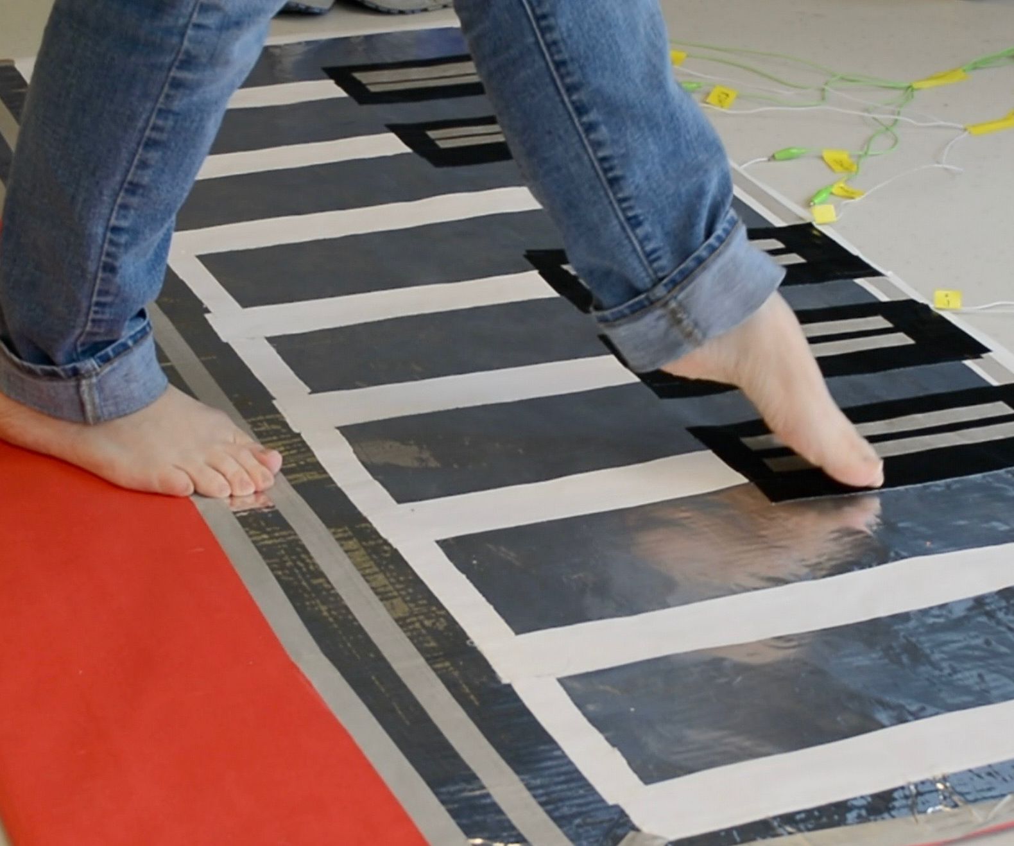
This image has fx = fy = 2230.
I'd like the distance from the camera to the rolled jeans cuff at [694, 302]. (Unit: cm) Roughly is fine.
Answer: 202 cm
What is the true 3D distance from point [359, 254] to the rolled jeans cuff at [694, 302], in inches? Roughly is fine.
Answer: 24 in
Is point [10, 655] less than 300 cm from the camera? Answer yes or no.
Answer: yes
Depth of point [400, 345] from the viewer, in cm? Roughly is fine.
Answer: 236 cm
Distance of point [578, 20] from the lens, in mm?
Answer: 1923 mm
